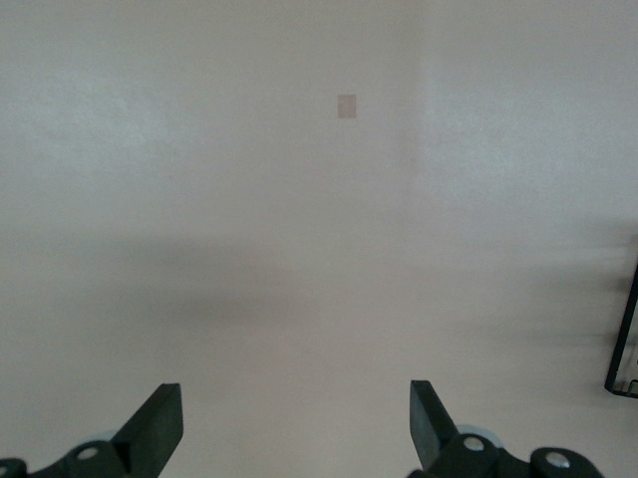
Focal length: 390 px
how far away is the spot at column 475, row 99 from the camera in this shot
Answer:
48.9 cm
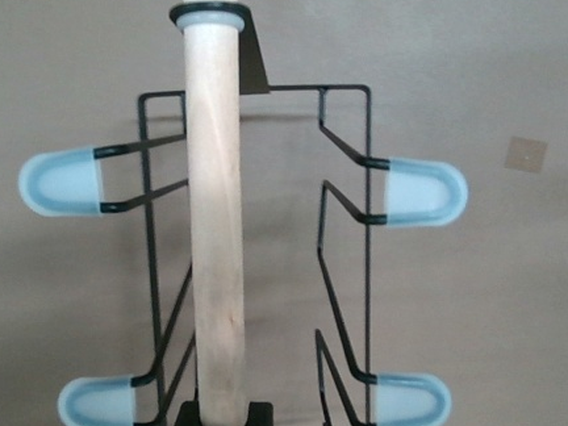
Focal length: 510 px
how far away is the spot at column 115, row 308 from the camera in this shot
Answer:
37.1 cm
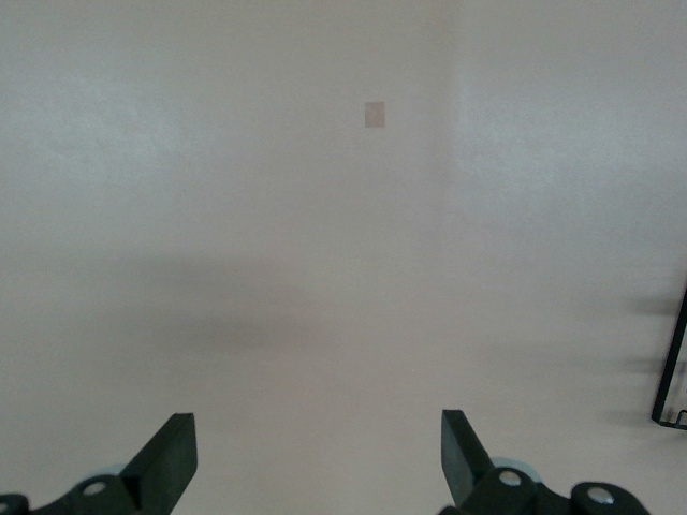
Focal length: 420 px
how far away is the spot at column 341, row 377 from the camera in this shot
Answer:
54.4 cm
